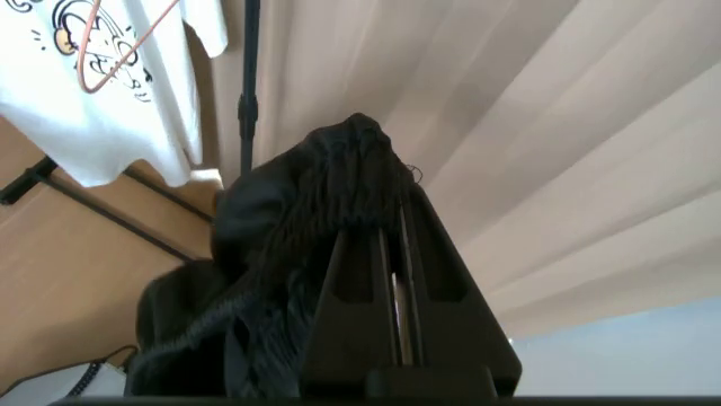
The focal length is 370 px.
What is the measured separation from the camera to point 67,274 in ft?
3.716

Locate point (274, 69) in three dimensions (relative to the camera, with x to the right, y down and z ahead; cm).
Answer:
(-19.0, -29.6, 82.1)

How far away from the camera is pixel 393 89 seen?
2.385ft

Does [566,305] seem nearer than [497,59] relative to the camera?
No

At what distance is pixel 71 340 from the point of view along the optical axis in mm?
1059

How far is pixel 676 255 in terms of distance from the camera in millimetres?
746

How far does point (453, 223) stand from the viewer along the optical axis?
0.983m

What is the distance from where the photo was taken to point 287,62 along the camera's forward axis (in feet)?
2.526

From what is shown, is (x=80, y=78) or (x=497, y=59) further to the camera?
(x=80, y=78)

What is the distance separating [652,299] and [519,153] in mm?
510

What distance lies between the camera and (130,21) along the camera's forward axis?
0.626 m

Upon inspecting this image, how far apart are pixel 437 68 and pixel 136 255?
44.21 inches

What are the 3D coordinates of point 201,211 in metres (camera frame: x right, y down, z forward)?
(-0.577, 0.034, 1.340)

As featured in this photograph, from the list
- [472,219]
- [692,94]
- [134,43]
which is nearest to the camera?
[692,94]

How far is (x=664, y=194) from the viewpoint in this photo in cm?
64.6

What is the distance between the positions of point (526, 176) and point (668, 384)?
1.737 ft

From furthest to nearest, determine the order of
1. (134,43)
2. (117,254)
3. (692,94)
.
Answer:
(117,254), (134,43), (692,94)

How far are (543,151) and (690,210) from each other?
0.270 m

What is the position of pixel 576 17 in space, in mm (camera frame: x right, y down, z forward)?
(290, -247, 490)

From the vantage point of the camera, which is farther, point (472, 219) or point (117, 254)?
point (117, 254)

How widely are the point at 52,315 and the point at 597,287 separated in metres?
1.523

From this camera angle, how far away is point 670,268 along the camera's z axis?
772 millimetres

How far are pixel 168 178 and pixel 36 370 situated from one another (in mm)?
647
